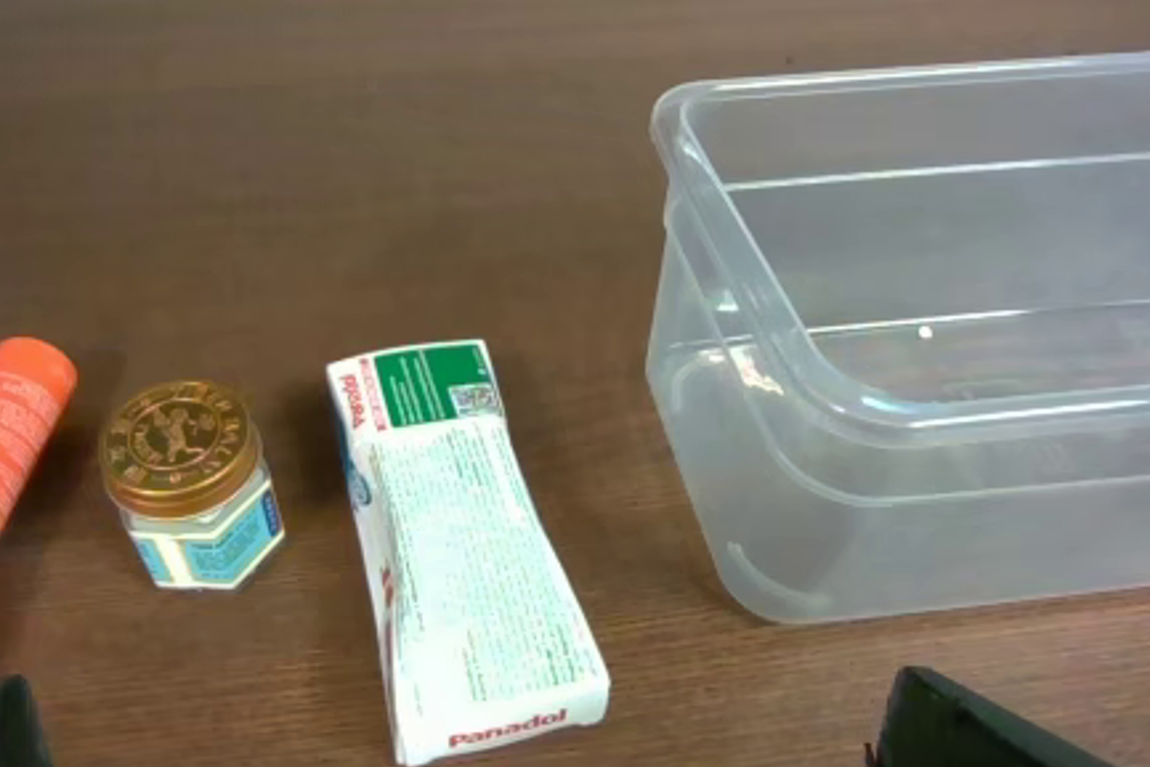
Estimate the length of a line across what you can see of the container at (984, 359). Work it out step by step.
Actual size ≈ 15.4 cm
Edges: (973, 67), (1006, 599)
Size in pixels = √((1006 − 973)² + (599 − 67)²) = 533 px
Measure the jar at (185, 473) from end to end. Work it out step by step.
Actual size ≈ 5.8 cm
Edges: (164, 386), (214, 587)
Size in pixels = √((214 − 164)² + (587 − 386)²) = 207 px
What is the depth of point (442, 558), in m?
0.222
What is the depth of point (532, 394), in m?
0.303
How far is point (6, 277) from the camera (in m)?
0.345
